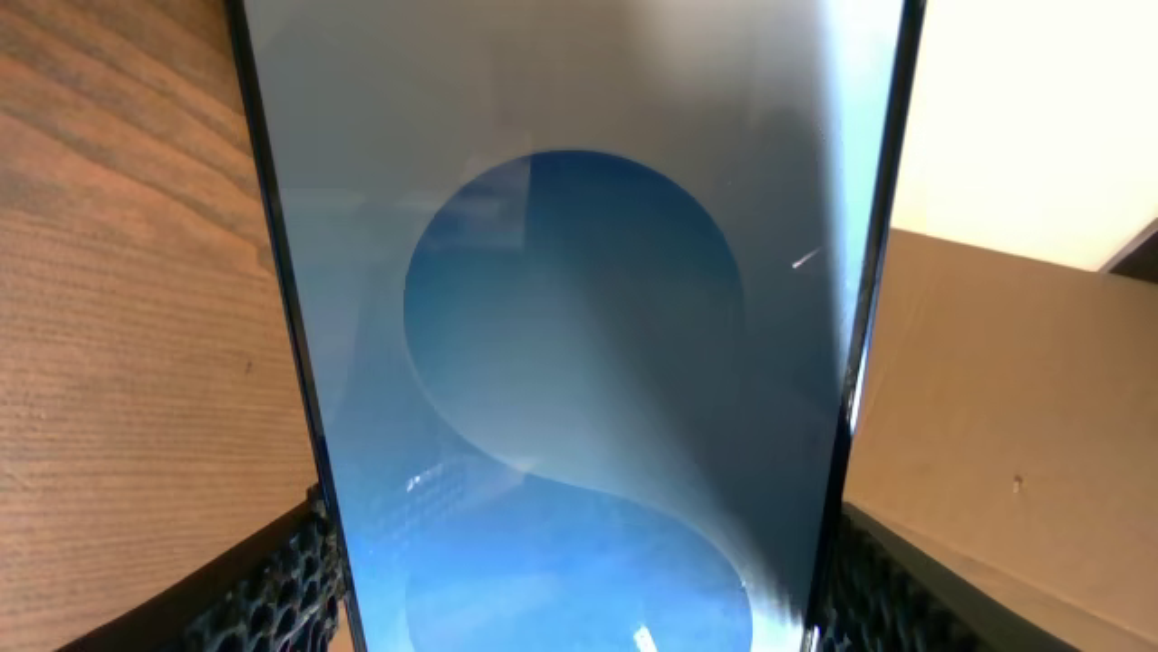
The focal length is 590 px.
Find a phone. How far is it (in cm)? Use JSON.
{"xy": [581, 178], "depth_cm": 6.9}
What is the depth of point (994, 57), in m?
0.469
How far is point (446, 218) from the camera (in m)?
0.071
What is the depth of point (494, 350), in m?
0.077
